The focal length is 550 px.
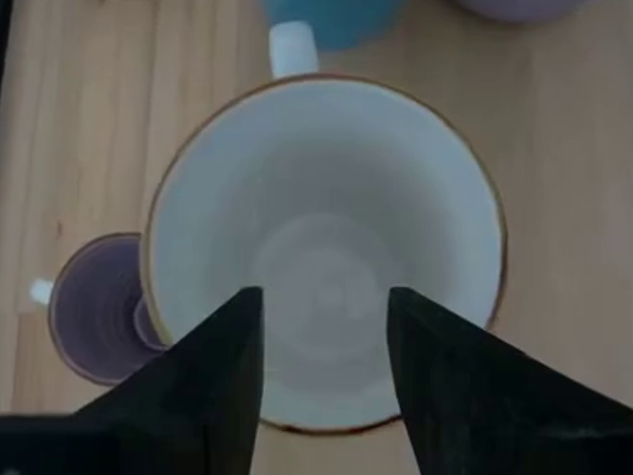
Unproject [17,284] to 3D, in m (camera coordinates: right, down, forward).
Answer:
(-0.230, 0.036, 0.404)

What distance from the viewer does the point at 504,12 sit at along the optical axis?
0.260 m

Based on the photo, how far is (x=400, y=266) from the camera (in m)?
0.165

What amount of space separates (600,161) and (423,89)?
0.089 m

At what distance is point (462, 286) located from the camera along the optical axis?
0.149 m

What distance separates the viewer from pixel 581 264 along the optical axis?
0.251 m

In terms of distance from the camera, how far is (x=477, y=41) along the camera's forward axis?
0.274 meters

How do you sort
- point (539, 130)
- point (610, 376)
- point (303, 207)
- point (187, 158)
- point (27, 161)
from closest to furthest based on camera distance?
point (187, 158)
point (303, 207)
point (610, 376)
point (539, 130)
point (27, 161)

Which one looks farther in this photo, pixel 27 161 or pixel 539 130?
pixel 27 161

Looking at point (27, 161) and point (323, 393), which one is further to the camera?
point (27, 161)

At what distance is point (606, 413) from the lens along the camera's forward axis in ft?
0.205

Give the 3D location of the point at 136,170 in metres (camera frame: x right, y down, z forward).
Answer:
(-0.142, -0.053, 0.420)

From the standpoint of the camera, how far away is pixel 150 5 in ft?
1.470

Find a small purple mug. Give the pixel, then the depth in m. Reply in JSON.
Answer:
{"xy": [94, 309], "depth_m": 0.331}

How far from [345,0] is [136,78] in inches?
10.12

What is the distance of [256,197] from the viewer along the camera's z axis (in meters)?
0.160

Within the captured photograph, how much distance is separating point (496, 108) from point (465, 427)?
222 mm

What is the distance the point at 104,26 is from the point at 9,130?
0.118 m
